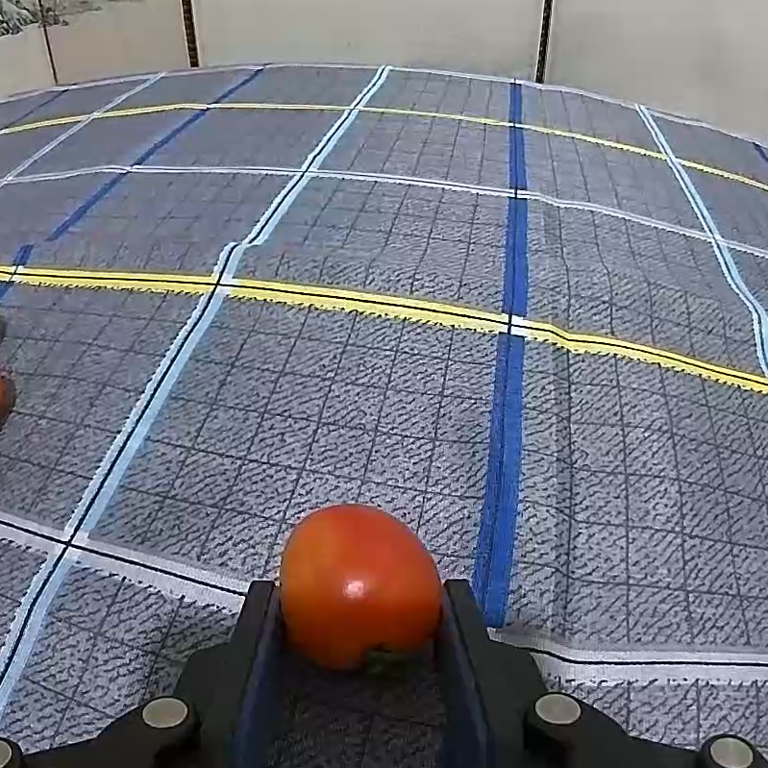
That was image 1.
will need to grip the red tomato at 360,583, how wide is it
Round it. 0.03m
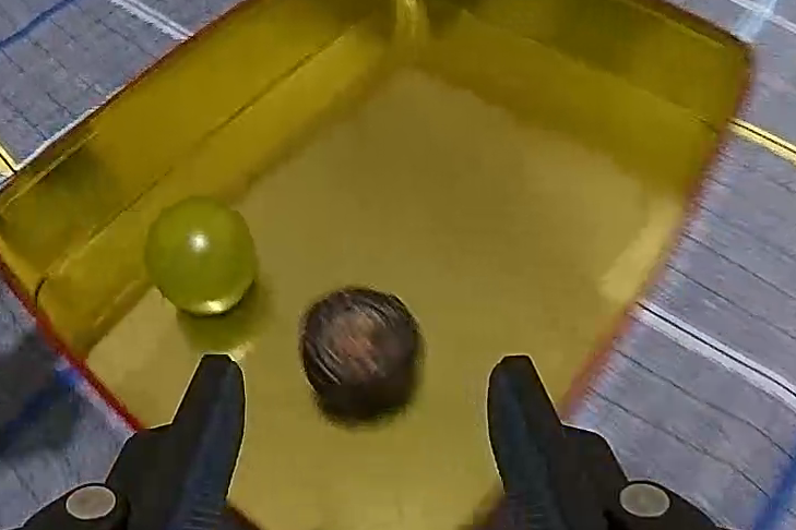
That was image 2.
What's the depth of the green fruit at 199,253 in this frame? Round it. 0.20m
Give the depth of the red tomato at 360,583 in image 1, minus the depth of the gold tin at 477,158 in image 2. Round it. -0.15m
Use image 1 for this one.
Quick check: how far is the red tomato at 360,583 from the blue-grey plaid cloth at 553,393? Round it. 0.10m
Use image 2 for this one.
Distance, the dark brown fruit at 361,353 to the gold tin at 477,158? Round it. 0.10m
